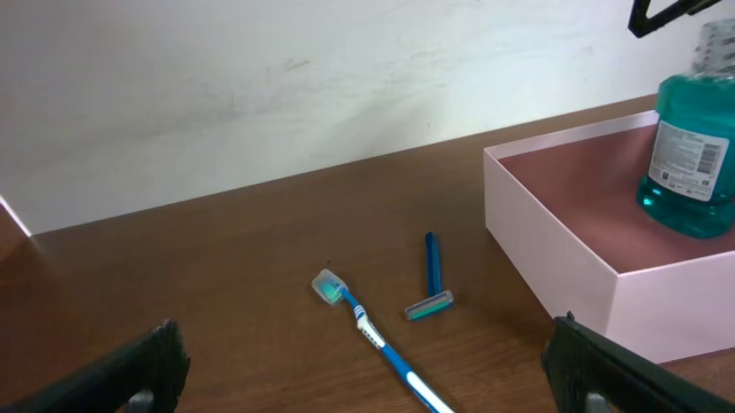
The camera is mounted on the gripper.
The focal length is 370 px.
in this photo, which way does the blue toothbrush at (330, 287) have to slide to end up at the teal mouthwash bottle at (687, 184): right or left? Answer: right
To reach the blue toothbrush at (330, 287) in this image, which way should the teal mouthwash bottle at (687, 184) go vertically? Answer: down
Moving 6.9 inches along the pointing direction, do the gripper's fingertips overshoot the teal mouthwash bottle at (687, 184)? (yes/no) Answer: no
